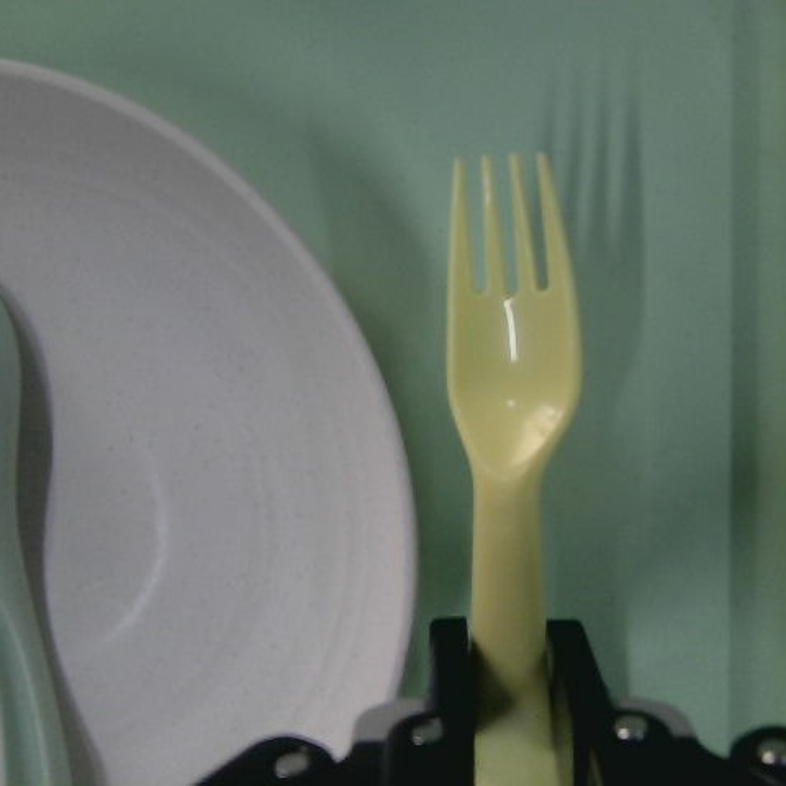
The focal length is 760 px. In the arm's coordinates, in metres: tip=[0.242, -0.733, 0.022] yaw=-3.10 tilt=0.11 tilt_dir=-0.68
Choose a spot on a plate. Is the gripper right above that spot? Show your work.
Plate: pixel (220, 523)
Spot straight below the gripper: (507, 669)
Error right in the image ≈ -0.066 m
Error up in the image ≈ 0.030 m
Image right, in the arm's axes = (cos(yaw), sin(yaw)) = (cos(-3.10), sin(-3.10)) = (-0.999, -0.042)
Image up, in the arm's axes = (-sin(yaw), cos(yaw)) = (0.042, -0.999)
Move = error right · image right + error up · image up = -0.066 · (-0.999, -0.042) + 0.030 · (0.042, -0.999) = (0.067, -0.027) m
Goal = tip + move = (0.242, -0.733) + (0.067, -0.027) = (0.309, -0.760) m
Length of the move = √(0.067² + (-0.027)²) = 0.072 m
Lined up (within 0.02 m)? 0.072 ≥ 0.02, so no
